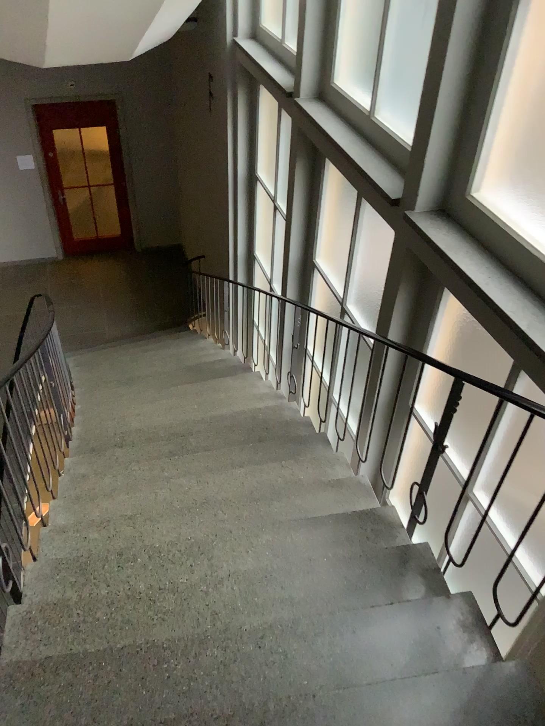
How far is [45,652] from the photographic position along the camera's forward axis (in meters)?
1.95

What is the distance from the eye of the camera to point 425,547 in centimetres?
247

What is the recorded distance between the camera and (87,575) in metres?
2.39

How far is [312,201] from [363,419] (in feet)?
6.35

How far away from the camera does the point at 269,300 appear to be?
4852 mm

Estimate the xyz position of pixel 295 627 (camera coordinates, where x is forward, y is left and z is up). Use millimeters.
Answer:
(2004, -79, -902)

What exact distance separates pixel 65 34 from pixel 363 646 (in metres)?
4.67

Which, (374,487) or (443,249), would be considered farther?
(374,487)

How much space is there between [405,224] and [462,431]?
3.33 ft

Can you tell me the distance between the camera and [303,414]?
4.25 metres

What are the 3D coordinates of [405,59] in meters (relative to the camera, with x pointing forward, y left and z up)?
(3.03, -0.68, 1.49)

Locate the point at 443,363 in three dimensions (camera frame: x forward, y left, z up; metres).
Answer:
(3.07, -0.87, -0.04)

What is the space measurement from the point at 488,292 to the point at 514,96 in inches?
29.8

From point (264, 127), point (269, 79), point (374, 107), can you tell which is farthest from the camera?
point (264, 127)

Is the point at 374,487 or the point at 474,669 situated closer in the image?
the point at 474,669

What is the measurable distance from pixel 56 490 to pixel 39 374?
74 cm

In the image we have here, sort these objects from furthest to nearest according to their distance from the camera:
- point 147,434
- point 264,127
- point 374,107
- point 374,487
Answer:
point 264,127
point 147,434
point 374,107
point 374,487

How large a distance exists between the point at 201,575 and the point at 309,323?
7.37 feet

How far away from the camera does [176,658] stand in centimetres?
189

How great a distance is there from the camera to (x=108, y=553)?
8.42ft

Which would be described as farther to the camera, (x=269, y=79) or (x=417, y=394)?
(x=269, y=79)

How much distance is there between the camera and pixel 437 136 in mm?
2588

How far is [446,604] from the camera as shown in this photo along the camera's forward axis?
2.08 meters
